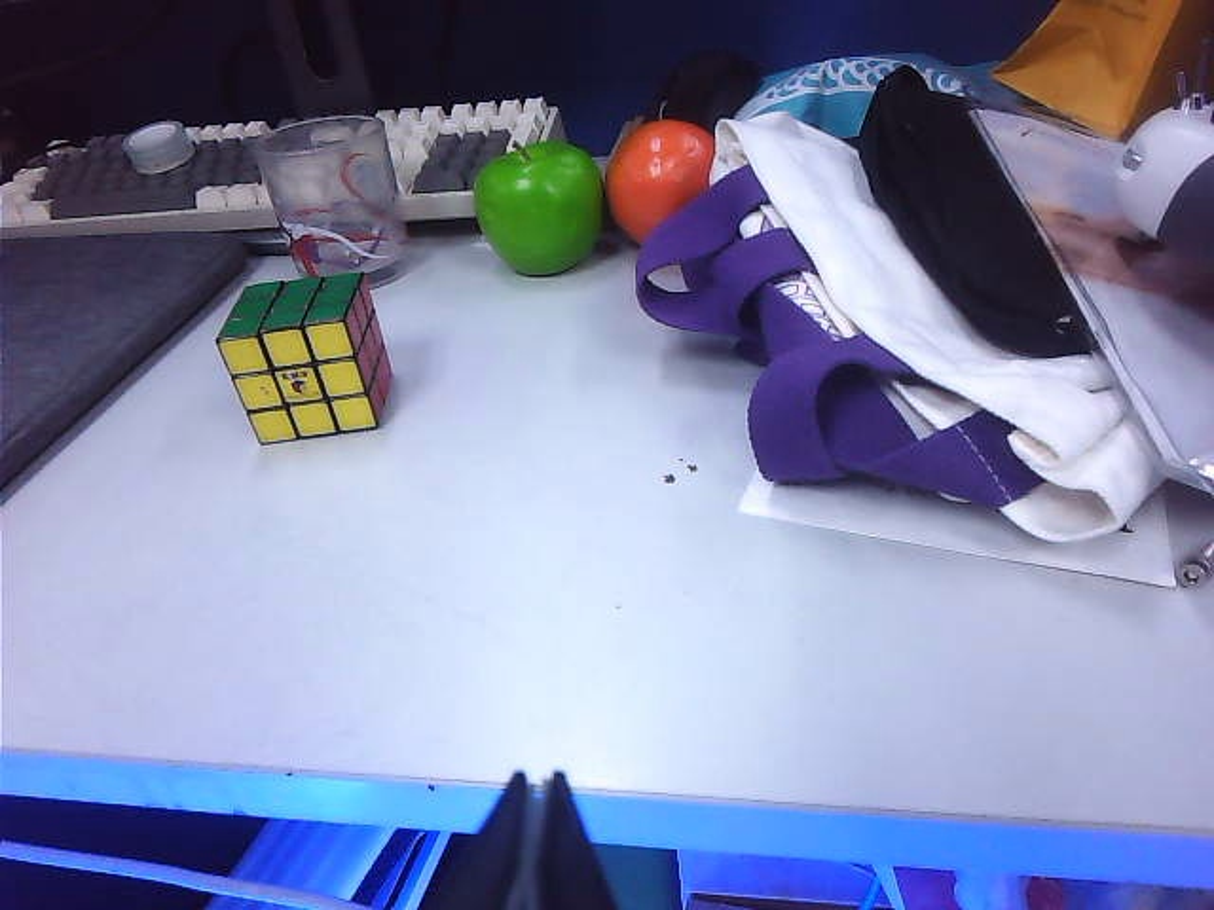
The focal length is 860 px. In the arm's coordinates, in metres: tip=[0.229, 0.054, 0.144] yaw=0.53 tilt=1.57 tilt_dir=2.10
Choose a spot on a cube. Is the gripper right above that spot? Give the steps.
Cube: pixel (304, 357)
Spot straight below the gripper: below the picture
Offset right in the picture: about -0.145 m
Offset up in the picture: about 0.285 m
Picture right, in the arm's axes = (cos(yaw), sin(yaw)) = (cos(0.53), sin(0.53)) = (0.863, 0.506)
Picture up, in the arm's axes = (-sin(yaw), cos(yaw)) = (-0.506, 0.863)
Move = offset right * picture right + offset up * picture up = -0.145 * (0.863, 0.506) + 0.285 * (-0.506, 0.863) = (-0.269, 0.173) m
New position = tip + move = (0.229, 0.054) + (-0.269, 0.173) = (-0.040, 0.227) m
Distance to move = sqrt((-0.269)^2 + 0.173^2) = 0.320 m
Lined up (within 0.02 m)? 0.320 >= 0.02, so no
